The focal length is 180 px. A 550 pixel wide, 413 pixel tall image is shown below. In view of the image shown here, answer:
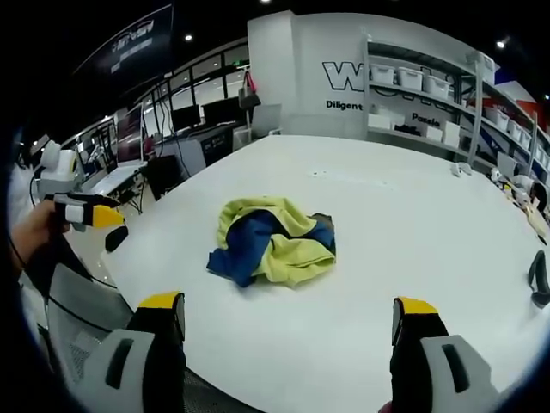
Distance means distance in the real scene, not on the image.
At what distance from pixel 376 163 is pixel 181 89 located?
480.1cm

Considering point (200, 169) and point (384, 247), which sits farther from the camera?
point (200, 169)

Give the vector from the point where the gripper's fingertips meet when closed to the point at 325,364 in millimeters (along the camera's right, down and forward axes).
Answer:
(38, 123, 32)

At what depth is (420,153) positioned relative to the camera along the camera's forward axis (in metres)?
0.808

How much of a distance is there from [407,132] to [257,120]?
76.42 inches

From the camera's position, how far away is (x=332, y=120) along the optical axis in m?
1.072

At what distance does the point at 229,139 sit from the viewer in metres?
2.270

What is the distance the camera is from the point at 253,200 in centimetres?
35.0

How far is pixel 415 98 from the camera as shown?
164.1cm

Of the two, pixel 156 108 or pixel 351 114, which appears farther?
pixel 156 108

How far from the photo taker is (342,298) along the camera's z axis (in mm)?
235

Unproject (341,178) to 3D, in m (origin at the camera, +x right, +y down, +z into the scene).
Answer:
(0.180, -0.116, 0.543)

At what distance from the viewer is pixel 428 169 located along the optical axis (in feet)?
1.997

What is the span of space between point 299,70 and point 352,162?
2277 millimetres

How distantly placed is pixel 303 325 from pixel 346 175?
0.484m

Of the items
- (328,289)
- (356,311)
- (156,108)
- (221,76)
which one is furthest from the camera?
(156,108)

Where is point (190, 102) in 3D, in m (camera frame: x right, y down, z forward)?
(-2.254, -2.701, 3.309)

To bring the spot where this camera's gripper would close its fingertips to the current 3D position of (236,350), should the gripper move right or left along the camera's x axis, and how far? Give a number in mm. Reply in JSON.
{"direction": "left", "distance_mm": 72}

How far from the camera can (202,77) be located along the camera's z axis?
2884 mm

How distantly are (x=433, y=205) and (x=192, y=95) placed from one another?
4.688 meters

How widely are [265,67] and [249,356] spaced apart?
291.4 cm

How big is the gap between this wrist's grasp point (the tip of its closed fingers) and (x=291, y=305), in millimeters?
129

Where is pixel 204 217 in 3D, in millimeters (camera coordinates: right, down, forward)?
(-202, 5, 427)

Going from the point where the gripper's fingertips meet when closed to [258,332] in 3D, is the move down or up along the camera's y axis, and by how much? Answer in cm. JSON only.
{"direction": "down", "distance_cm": 9.9}

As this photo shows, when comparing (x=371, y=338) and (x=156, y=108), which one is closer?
(x=371, y=338)

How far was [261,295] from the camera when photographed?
25.1cm

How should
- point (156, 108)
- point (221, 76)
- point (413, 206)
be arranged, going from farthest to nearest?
point (156, 108)
point (221, 76)
point (413, 206)
